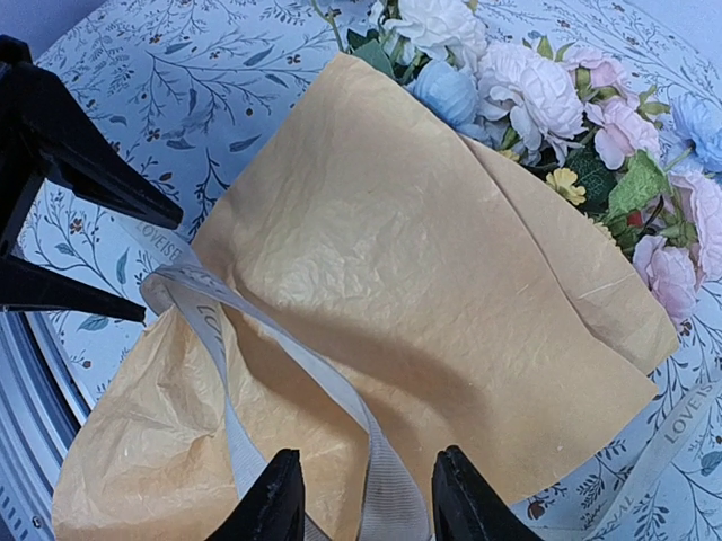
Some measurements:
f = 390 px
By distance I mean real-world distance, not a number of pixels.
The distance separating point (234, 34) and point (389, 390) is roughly 365 mm.
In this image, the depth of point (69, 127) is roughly 97 mm.
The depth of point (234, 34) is 326 mm.
